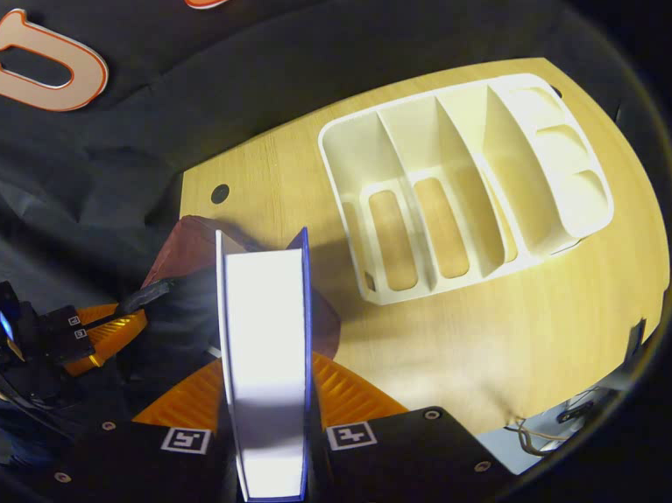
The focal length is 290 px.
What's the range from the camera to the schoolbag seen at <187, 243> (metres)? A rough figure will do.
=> That's 0.46 m.
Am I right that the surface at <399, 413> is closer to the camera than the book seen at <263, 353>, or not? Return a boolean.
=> true
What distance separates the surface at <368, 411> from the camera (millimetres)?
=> It's 91 mm away.
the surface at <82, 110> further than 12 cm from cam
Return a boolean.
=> true
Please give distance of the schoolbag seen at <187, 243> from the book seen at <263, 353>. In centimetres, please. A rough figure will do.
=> Looks like 43 cm.
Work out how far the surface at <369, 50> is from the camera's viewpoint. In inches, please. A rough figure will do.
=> Roughly 15 in from the viewpoint.
